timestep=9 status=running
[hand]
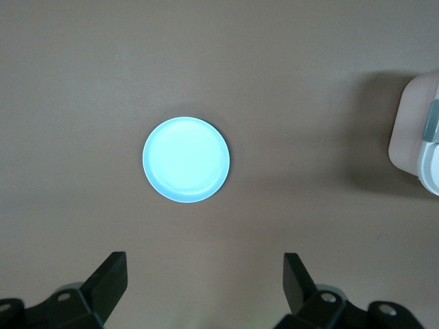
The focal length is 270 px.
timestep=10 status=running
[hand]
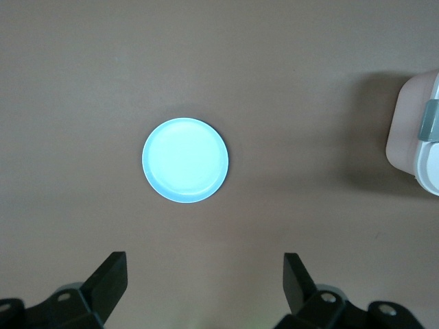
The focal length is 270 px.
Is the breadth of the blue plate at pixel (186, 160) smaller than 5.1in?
No.
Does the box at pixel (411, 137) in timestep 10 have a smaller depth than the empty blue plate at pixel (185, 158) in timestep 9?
Yes.
